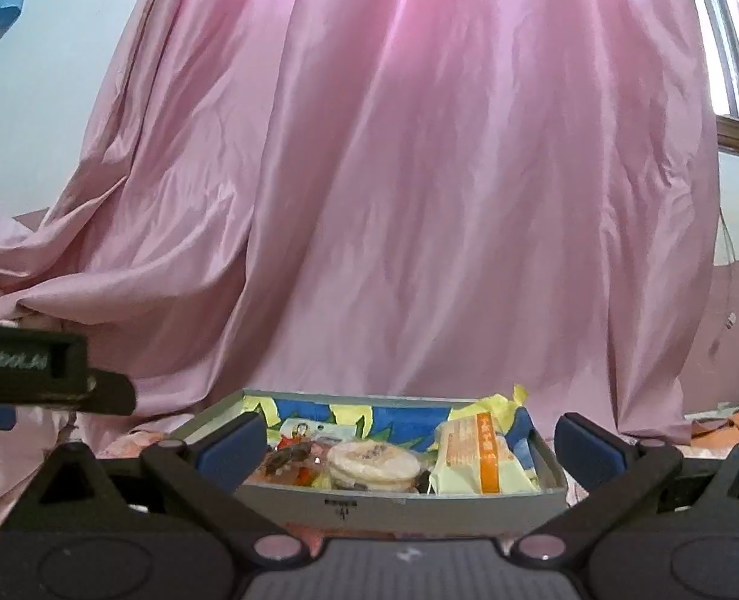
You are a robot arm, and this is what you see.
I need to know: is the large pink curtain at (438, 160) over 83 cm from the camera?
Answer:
No.
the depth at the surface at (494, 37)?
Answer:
About 54.7 cm.
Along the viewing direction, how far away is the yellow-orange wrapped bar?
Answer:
About 30.9 cm.
